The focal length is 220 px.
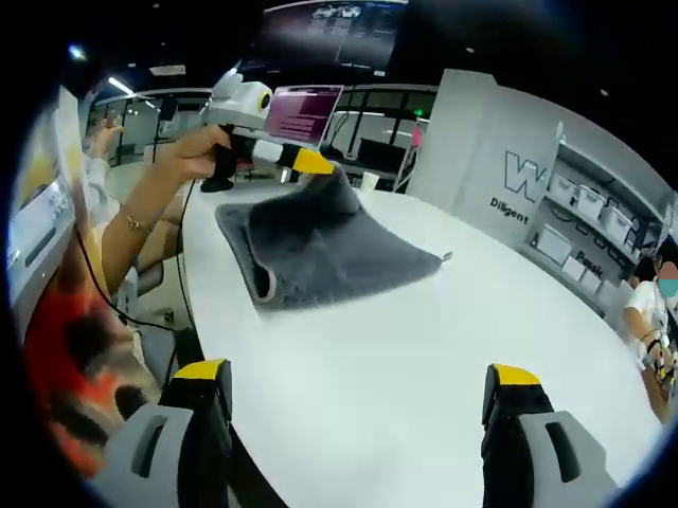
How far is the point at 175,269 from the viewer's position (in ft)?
3.807

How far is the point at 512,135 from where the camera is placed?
5.966ft

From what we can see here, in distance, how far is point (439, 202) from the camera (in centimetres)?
258.1

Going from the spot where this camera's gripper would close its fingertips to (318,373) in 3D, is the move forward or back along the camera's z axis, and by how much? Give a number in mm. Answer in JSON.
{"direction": "forward", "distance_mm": 43}

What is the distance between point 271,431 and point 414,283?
0.289m

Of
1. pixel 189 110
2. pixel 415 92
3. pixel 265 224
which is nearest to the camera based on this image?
pixel 265 224

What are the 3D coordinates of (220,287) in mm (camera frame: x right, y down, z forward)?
(-150, 27, 226)

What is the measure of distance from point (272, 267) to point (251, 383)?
16.0 centimetres

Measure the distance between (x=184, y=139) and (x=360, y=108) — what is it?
4775mm

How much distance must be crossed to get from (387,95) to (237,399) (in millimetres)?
4637

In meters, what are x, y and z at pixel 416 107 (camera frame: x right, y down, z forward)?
(1.115, -2.661, 3.003)

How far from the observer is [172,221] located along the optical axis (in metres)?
0.630

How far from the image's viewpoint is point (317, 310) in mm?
238

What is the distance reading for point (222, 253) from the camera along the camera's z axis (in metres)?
0.283

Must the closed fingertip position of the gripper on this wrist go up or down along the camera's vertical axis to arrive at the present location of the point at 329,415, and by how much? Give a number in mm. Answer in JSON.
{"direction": "down", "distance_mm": 58}

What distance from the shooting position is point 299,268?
28.7 centimetres

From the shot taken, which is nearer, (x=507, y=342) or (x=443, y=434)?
(x=443, y=434)

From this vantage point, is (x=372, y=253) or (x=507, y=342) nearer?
(x=507, y=342)

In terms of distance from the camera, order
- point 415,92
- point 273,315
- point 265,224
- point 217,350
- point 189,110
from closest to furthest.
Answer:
point 217,350 < point 273,315 < point 265,224 < point 415,92 < point 189,110

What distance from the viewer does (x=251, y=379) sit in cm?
14.7

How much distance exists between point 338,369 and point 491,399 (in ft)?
0.436

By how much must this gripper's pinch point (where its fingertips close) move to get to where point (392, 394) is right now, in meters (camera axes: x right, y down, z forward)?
(0.024, 0.056, 0.038)

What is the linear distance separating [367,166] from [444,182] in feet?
3.227

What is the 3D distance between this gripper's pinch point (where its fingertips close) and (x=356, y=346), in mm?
85

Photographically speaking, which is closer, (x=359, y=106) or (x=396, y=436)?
(x=396, y=436)

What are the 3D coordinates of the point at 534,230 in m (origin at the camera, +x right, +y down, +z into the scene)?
(1.997, -0.365, 1.813)

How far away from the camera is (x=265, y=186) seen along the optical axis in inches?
25.09
